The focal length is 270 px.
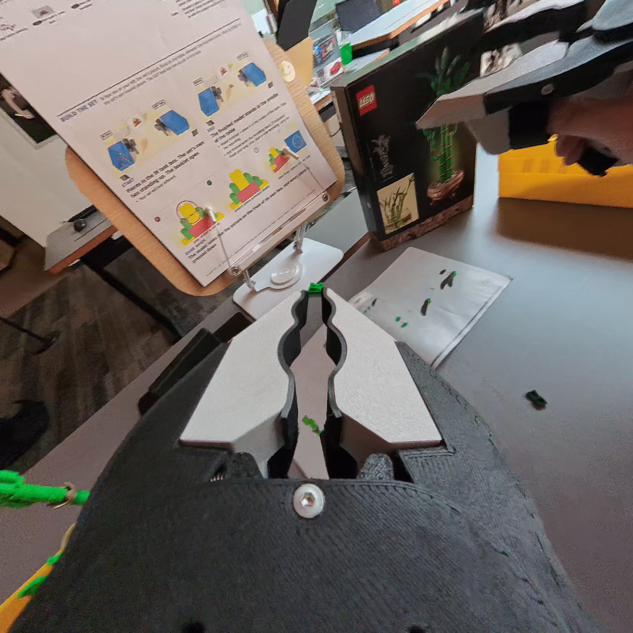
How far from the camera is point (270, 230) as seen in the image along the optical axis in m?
0.413

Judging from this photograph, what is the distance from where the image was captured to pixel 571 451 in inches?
9.70

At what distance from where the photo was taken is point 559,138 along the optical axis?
0.684 feet

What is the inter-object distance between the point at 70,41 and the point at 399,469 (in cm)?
50.3

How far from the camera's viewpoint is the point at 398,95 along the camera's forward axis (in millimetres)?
352

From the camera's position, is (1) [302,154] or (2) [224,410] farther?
(1) [302,154]

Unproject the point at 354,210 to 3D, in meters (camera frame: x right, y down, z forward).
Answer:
(0.093, -0.257, 0.646)

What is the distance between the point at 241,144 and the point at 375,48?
2325 millimetres

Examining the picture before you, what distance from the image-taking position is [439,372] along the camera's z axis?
1.096ft

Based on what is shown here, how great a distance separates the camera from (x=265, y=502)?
5.0 centimetres

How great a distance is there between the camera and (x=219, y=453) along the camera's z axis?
6.2 cm

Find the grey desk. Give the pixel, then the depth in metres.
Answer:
(548, 342), 0.311 metres

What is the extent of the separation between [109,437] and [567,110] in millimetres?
704

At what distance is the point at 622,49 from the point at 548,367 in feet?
0.886

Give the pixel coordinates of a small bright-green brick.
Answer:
[315, 287]

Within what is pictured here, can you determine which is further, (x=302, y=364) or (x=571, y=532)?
(x=302, y=364)

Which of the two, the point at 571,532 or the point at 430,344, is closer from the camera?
the point at 571,532

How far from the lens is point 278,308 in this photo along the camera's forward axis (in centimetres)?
11.6

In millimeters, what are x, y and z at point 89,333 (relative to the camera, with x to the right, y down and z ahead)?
(-1969, 147, 2307)
